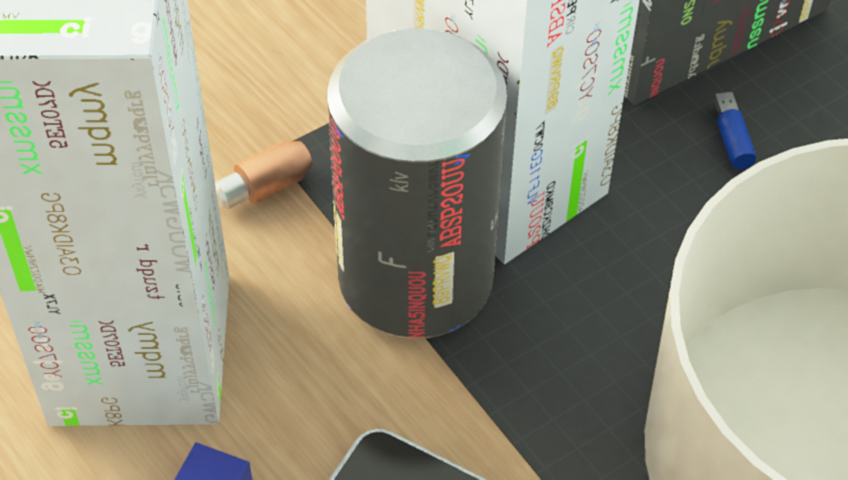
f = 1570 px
In this picture, how far from the camera is the plug at (264,174) (millimetres)? Tell me briefly.

Close to 684 millimeters.

Guess how far the spot at (391,438) is from the lens. (in millimetres) Tell me briefly.

Depth: 617 millimeters.

Who is nearer to the camera, the spot at (52,213) or the spot at (397,273)? Tell me briefly.

The spot at (52,213) sits closer.

Check which of the spot at (578,166) and the can at (416,179) is farther from the camera. Tell me briefly.

It's the spot at (578,166).

